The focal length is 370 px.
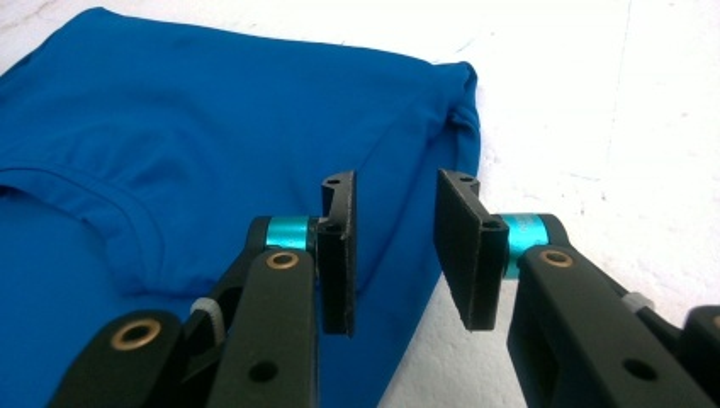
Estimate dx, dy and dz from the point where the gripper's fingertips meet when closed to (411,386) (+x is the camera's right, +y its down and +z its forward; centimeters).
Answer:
(0.7, 5.0, 0.0)

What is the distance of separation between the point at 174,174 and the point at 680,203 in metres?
0.21

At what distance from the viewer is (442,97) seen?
17.1 centimetres

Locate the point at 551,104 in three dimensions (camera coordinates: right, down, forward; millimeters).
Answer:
(86, -44, 165)

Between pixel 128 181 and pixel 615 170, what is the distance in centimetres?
21.6

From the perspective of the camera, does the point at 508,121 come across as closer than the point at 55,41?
Yes

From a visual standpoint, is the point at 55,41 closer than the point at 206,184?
No

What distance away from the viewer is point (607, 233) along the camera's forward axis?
12.8 cm

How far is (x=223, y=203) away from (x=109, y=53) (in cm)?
17.4

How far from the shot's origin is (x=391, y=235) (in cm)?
13.5

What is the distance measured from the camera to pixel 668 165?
13.8 centimetres

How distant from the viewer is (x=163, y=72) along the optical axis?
22.8 centimetres

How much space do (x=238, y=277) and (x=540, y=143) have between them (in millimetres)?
136

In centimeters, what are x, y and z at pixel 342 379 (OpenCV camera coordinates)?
(-0.5, 5.5, 11.5)

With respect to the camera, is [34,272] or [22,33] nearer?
[34,272]

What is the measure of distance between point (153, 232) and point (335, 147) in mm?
88

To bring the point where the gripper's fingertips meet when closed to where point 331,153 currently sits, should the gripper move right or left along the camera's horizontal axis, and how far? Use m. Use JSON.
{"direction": "left", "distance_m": 0.021}

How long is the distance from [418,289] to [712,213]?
0.339 ft

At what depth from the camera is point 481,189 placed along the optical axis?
0.15 meters

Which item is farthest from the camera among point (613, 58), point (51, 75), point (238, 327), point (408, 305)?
point (51, 75)

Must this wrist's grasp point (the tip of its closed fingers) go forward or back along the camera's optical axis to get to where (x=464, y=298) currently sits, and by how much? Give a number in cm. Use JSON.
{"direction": "back", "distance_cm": 2.6}

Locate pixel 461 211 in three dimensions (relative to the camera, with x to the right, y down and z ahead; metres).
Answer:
(0.025, 0.002, 0.090)

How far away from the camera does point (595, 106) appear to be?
0.16 m

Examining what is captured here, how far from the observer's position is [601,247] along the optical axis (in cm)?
12.6

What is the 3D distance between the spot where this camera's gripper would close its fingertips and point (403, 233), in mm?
25

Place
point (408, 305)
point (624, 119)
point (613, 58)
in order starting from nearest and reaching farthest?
point (408, 305), point (624, 119), point (613, 58)

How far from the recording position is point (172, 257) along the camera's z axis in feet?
0.48
